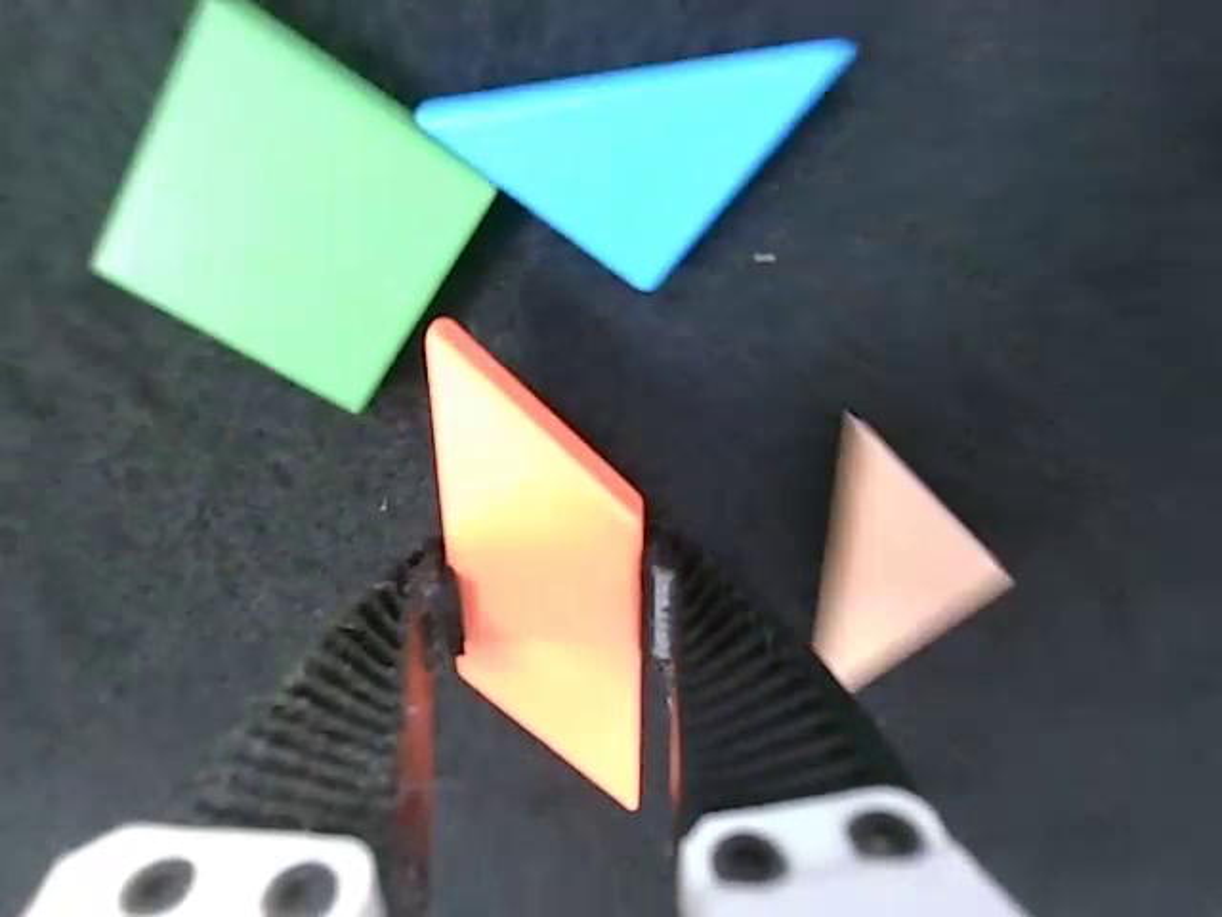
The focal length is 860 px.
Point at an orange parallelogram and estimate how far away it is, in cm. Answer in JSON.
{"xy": [535, 518], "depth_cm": 12.1}
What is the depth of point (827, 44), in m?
0.11
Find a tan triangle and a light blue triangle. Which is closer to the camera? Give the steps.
Tan triangle: at (900, 554), depth ~ 13.7 cm
Light blue triangle: at (642, 142), depth ~ 10.7 cm
Compare the depths: 10.7 < 13.7
Closer: light blue triangle
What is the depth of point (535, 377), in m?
0.13
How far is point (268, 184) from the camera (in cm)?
10.8
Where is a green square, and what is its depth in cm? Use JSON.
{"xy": [289, 230], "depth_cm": 11.0}
